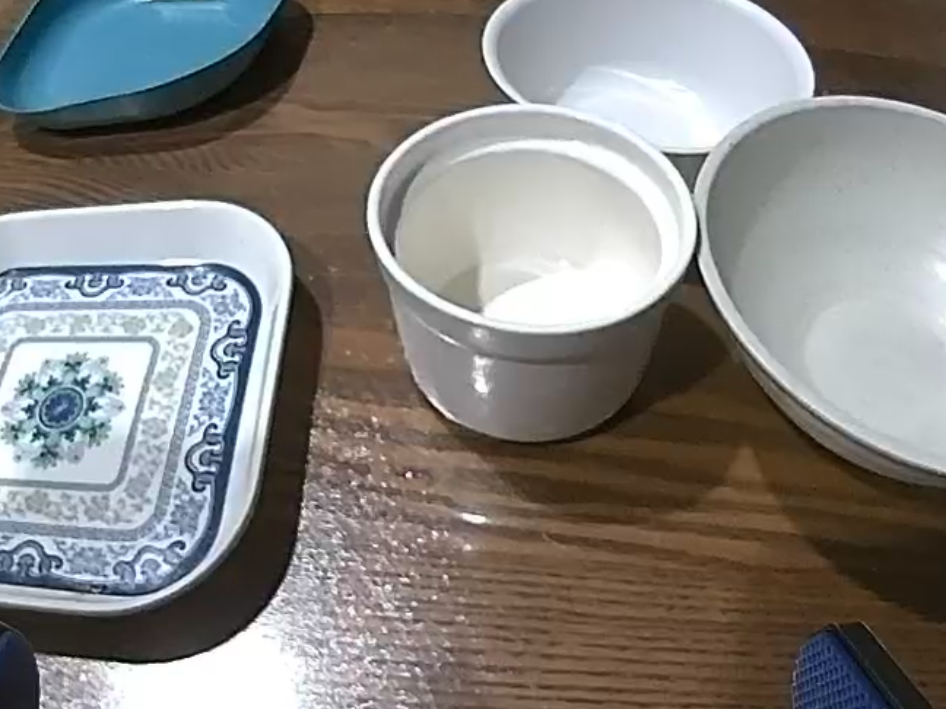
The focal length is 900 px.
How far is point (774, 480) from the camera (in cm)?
22.6
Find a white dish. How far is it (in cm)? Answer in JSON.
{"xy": [56, 419], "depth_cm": 25.4}
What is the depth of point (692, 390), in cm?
24.6
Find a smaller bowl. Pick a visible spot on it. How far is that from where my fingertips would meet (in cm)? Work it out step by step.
Where the fingertips would meet: at (424, 613), depth ~ 12.9 cm
Smaller bowl: at (535, 235), depth ~ 24.8 cm
Ahead = object depth - fingertip depth = 24.8 - 12.9 = 11.9 cm
Right of the fingertips ~ 3.2 cm
Down from the fingertips ~ -7.3 cm
Total distance = sqrt(ahead**2 + right**2 + down**2) = sqrt(11.9**2 + 3.2**2 + (-7.3)**2) = 14.3 cm
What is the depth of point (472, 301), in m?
0.258
